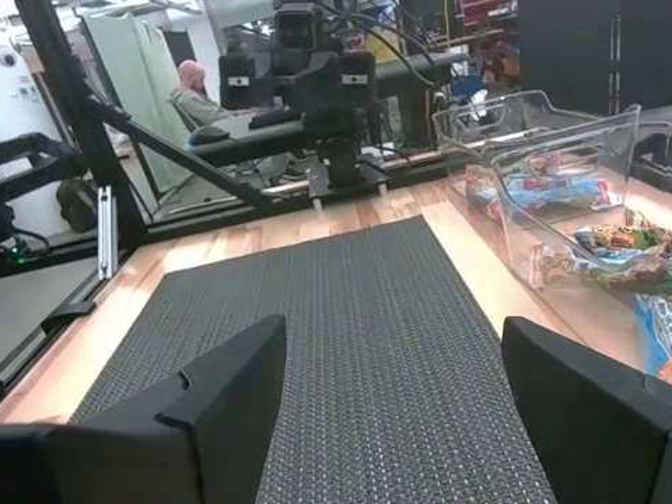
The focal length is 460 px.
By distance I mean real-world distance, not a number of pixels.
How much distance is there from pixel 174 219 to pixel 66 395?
413mm

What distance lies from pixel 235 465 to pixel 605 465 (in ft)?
0.192

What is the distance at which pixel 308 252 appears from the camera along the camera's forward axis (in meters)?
0.588

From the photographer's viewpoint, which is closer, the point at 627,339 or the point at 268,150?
the point at 627,339

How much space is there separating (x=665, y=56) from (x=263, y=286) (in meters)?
4.487

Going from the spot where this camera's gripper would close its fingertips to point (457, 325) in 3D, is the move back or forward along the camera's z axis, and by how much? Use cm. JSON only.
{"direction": "forward", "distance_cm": 27.2}

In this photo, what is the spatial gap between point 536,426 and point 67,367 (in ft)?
1.604

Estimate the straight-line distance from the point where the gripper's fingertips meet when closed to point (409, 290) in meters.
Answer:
0.343

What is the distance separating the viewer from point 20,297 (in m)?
0.688

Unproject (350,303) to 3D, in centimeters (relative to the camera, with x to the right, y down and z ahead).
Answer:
(1.5, 5.1, 45.2)

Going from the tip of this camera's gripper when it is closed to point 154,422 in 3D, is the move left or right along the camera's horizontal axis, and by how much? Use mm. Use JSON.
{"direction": "left", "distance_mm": 38}

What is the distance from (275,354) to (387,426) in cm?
23.1

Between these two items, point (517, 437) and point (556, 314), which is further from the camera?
point (556, 314)

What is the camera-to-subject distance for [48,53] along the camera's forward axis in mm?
623

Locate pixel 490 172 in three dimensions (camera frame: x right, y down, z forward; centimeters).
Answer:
(18.2, -9.3, 52.8)

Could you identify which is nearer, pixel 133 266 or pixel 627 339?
pixel 627 339

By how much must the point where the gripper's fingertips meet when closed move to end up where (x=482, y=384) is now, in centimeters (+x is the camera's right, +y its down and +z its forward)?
(8.8, 7.3, 20.5)

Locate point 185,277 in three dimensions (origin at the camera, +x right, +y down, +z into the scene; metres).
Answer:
(-0.195, 0.034, 0.600)

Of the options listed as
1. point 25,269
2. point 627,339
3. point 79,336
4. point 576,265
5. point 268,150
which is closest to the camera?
point 627,339

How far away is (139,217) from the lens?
0.746m

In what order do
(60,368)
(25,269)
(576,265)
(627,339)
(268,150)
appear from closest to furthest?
(627,339) → (576,265) → (60,368) → (25,269) → (268,150)

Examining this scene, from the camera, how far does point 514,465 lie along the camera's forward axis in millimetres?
253

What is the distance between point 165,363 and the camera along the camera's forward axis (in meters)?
0.428

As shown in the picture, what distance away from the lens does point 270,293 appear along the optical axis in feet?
1.673

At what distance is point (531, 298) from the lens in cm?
38.9

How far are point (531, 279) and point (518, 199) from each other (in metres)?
0.153

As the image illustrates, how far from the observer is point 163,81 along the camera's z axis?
385.5 centimetres
